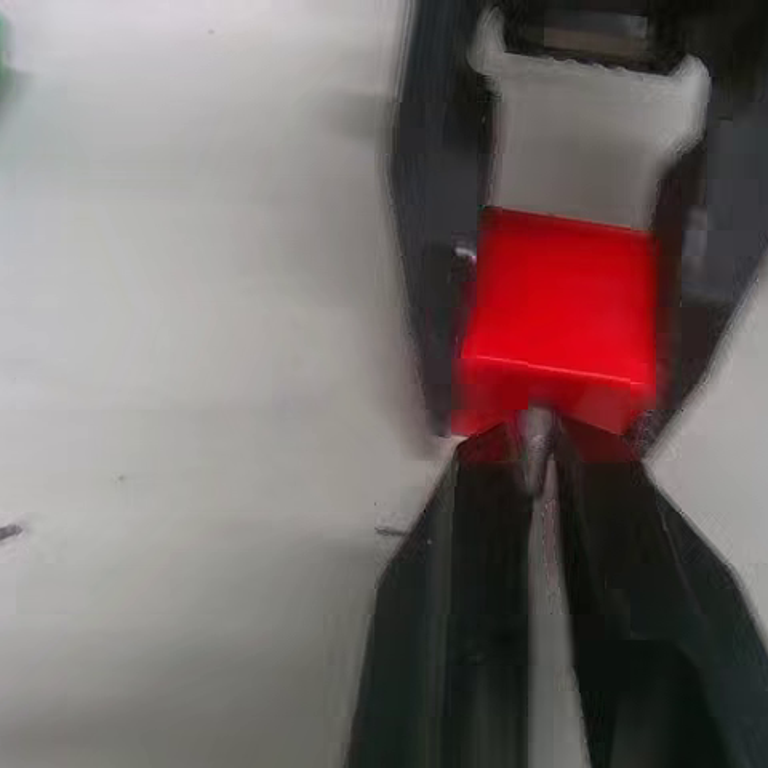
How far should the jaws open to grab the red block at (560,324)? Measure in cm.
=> 2.7 cm
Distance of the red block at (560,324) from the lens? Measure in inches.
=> 3.6 in
